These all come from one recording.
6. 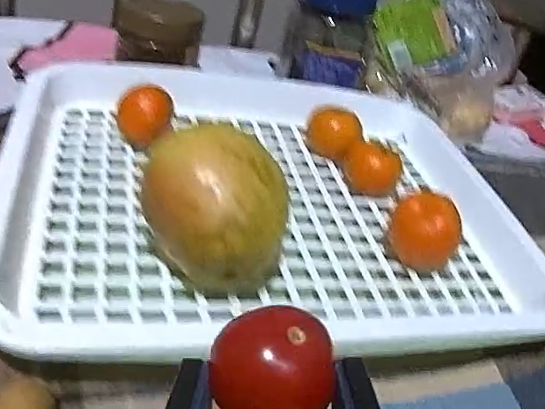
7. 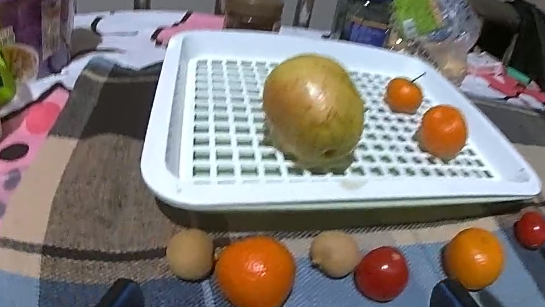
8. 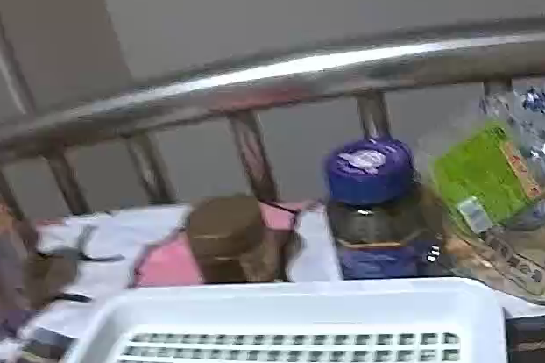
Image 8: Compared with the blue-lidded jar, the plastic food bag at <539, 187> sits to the right in the photo.
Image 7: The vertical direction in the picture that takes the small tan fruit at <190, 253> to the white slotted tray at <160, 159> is up.
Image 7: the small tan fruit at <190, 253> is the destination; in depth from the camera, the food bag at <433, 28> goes closer
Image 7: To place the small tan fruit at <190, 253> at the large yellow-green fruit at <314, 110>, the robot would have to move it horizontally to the right in the image.
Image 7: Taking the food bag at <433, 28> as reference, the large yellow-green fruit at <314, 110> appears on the left side in the photo.
